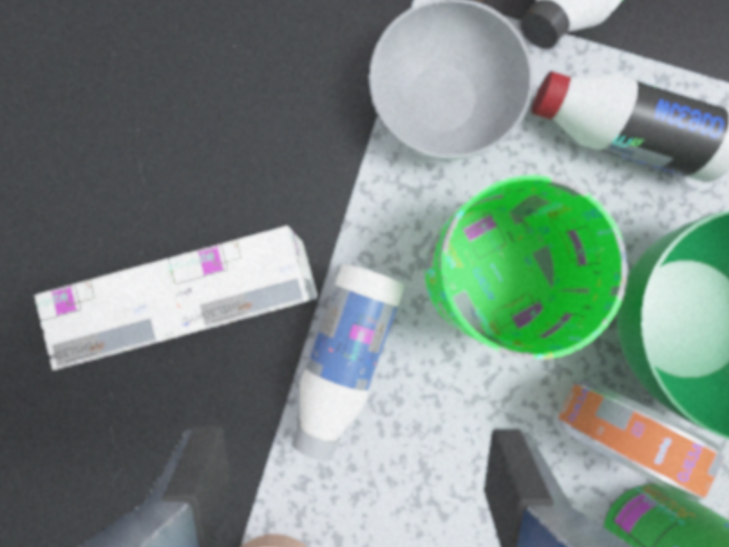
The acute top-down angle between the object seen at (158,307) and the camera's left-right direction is 15 deg.
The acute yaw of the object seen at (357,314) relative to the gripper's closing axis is 71 deg.
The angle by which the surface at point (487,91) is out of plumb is 61 deg.
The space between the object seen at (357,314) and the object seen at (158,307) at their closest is 1.0 centimeters.
